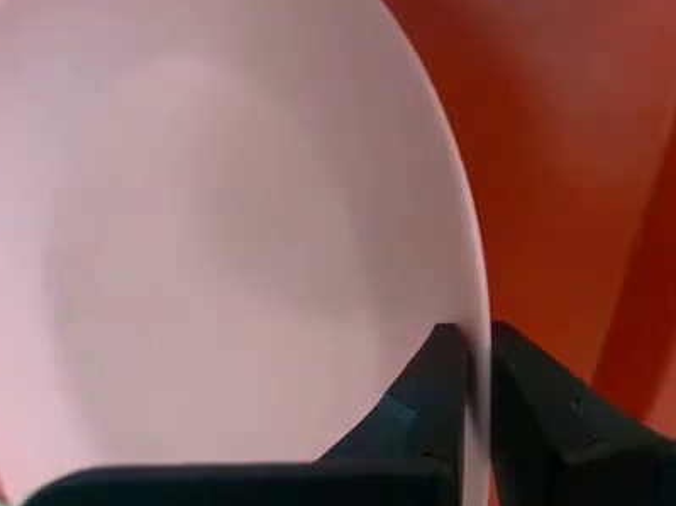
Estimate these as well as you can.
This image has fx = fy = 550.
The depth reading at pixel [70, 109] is 16.7 cm.
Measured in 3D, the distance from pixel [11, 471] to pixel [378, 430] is 16.0 cm.
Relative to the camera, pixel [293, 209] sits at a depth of 14.7 cm.
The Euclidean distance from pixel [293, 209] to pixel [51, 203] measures 8.1 cm.
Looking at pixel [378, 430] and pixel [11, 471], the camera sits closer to pixel [378, 430].
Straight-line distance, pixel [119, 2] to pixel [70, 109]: 3.6 cm.
